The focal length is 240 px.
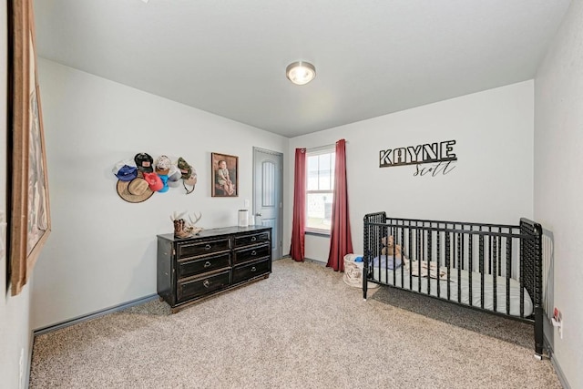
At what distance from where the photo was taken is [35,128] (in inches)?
43.1

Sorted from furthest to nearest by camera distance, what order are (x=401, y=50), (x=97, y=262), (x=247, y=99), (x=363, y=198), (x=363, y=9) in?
1. (x=363, y=198)
2. (x=247, y=99)
3. (x=97, y=262)
4. (x=401, y=50)
5. (x=363, y=9)

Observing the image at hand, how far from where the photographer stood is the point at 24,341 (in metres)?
1.41

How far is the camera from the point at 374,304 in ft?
8.52

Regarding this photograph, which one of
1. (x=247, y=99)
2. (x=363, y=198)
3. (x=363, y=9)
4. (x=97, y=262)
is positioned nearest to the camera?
(x=363, y=9)

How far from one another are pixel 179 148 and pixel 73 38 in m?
1.33

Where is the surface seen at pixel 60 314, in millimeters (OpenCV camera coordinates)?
(-2051, 1068, 2152)

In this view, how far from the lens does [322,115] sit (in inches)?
135

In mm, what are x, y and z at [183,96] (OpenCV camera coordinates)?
(-1250, -1139, 2807)

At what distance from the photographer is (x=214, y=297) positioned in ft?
9.11

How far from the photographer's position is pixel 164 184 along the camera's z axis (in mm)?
2789

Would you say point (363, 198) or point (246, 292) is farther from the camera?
point (363, 198)

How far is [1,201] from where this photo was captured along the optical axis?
70 centimetres

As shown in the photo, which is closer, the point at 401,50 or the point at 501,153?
the point at 401,50

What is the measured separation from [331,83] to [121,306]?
10.3ft

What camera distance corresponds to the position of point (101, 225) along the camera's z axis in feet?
7.80

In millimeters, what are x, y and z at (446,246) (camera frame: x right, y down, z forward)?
(1396, 467, 2178)

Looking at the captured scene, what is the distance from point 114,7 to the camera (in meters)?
1.54

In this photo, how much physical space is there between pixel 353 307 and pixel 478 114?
2526mm

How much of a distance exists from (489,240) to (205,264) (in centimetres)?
278

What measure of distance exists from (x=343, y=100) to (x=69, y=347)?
3.46m

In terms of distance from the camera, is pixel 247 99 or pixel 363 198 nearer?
pixel 247 99

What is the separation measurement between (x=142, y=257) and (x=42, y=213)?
1547 millimetres
